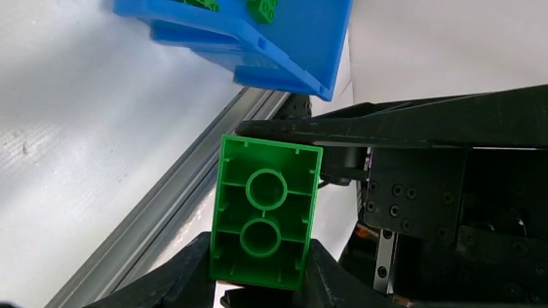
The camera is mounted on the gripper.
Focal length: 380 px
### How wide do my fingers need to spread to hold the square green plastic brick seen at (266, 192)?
Approx. 3.3 cm

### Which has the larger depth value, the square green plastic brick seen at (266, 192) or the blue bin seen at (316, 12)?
The blue bin

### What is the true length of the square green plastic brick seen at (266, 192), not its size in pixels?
Approx. 4.9 cm

